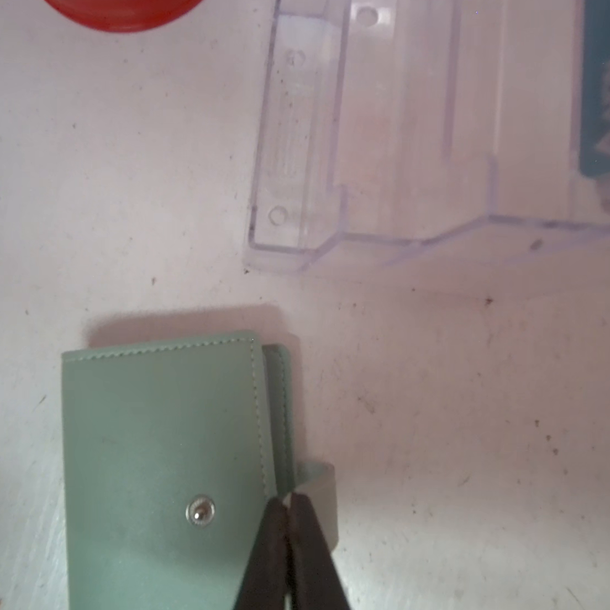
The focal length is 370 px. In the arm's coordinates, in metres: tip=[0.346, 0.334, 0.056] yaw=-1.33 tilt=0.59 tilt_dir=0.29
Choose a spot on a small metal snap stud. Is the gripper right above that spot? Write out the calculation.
Small metal snap stud: pixel (200, 514)
Going straight down, the gripper lands at: (282, 471)
Offset right in the picture ~ -0.026 m
Offset up in the picture ~ -0.008 m
Picture right, in the arm's axes = (cos(yaw), sin(yaw)) = (cos(-1.33), sin(-1.33)) = (0.238, -0.971)
Picture up, in the arm's axes = (-sin(yaw), cos(yaw)) = (0.971, 0.238)
Move = offset right * picture right + offset up * picture up = -0.026 * (0.238, -0.971) + (-0.008) * (0.971, 0.238) = (-0.014, 0.023) m
Target = tip + move = (0.346, 0.334) + (-0.014, 0.023) = (0.332, 0.357) m
Length of the move = sqrt((-0.014)**2 + 0.023**2) = 0.027 m
Lined up (within 0.02 m)? 0.027 >= 0.02, so no
